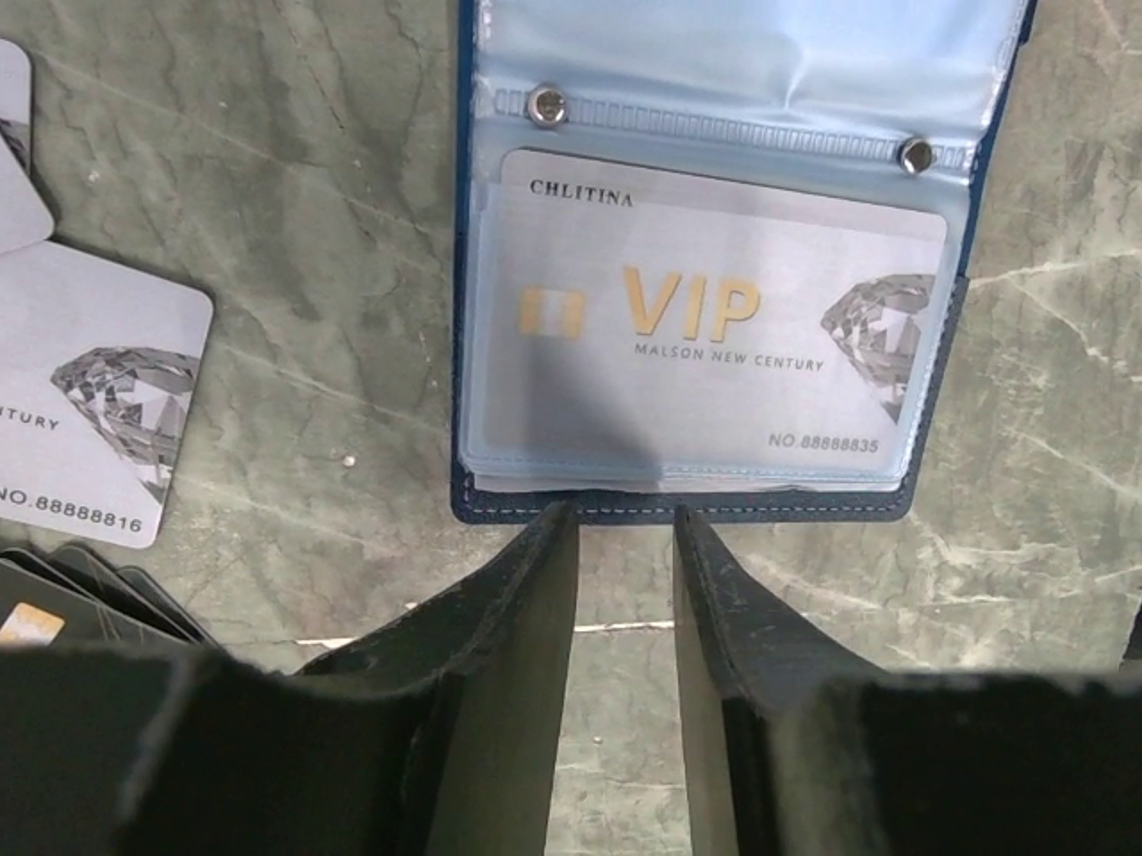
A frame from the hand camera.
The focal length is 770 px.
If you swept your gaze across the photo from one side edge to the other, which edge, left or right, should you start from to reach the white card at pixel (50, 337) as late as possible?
right
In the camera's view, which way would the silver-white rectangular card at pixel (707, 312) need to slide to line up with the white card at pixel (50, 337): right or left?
left
